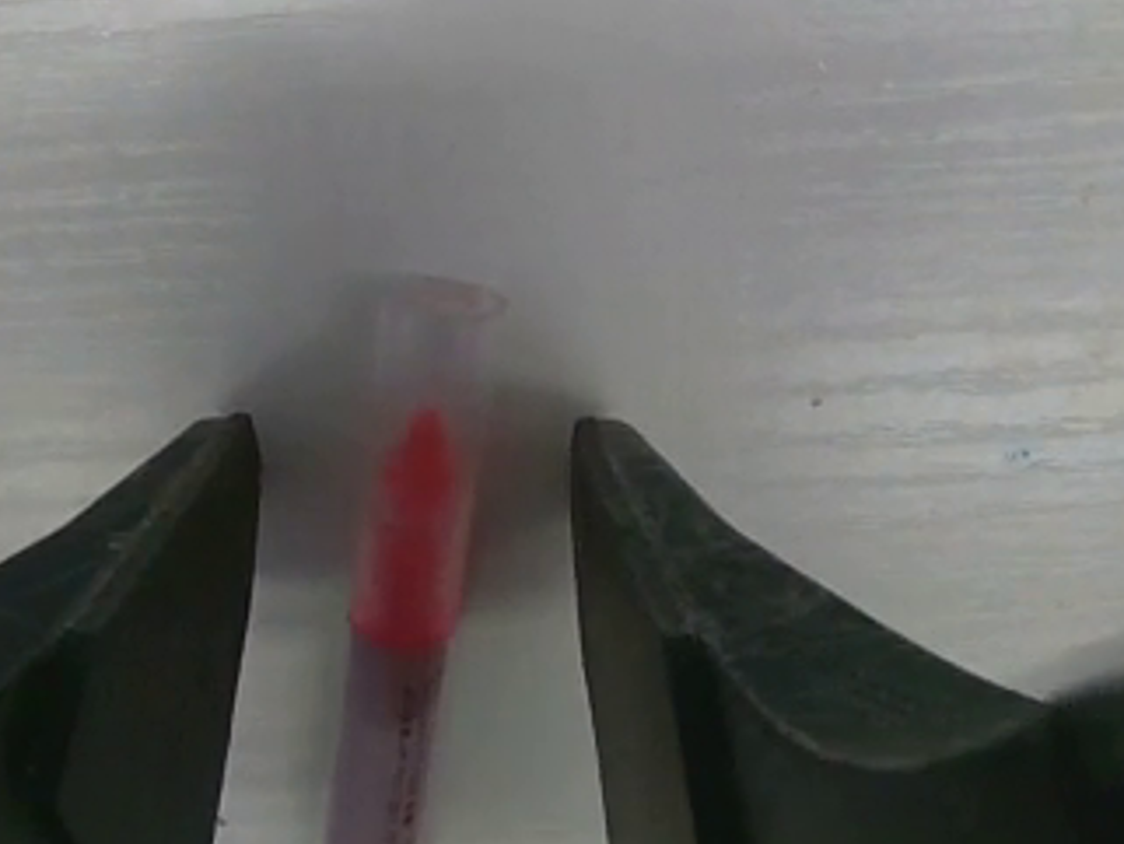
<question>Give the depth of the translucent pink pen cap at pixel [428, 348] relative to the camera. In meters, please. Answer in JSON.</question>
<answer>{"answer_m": 0.146}</answer>
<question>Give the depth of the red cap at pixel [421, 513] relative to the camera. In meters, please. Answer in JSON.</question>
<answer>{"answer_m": 0.149}</answer>
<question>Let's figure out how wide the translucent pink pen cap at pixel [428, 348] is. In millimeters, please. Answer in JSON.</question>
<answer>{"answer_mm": 11}</answer>
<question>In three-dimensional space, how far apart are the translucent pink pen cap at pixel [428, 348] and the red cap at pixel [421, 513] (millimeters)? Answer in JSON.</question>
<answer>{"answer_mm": 18}</answer>
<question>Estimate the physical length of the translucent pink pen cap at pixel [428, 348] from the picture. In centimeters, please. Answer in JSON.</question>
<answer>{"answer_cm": 4.2}</answer>
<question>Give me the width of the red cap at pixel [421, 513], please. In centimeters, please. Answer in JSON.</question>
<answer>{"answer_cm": 1.0}</answer>
